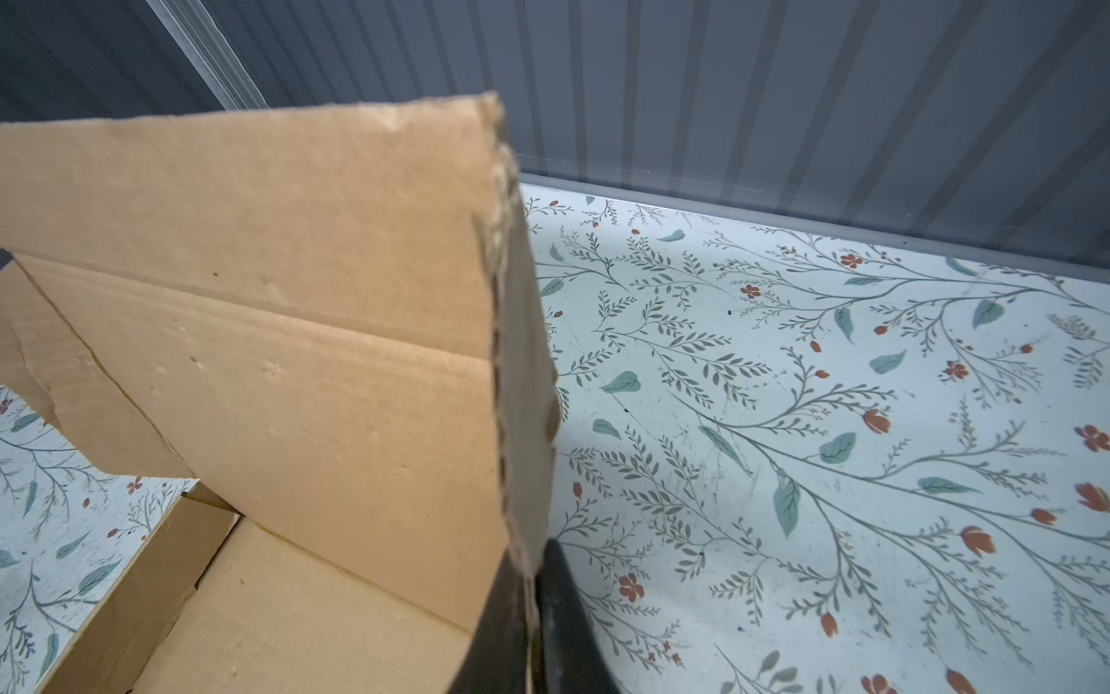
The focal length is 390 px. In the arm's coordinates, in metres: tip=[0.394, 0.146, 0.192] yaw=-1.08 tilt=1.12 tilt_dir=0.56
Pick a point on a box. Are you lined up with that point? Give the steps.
Box: pixel (272, 321)
Spot straight below the gripper: (530, 560)
Offset right in the image ≈ -0.064 m
Offset up in the image ≈ 0.049 m
Image right, in the arm's axes = (cos(yaw), sin(yaw)) = (cos(-1.08), sin(-1.08)) = (0.471, -0.882)
Image up, in the arm's axes = (-sin(yaw), cos(yaw)) = (0.882, 0.471)
Move = offset right × image right + offset up × image up = -0.064 × (0.471, -0.882) + 0.049 × (0.882, 0.471) = (0.013, 0.080) m
Goal = tip + move = (0.394, 0.146) + (0.013, 0.080) = (0.407, 0.226) m
Distance to move = √(0.013² + 0.080²) = 0.081 m
Lined up (within 0.02 m)? 0.081 ≥ 0.02, so no
